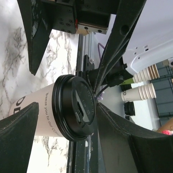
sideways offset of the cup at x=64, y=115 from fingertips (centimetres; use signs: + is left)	0.3
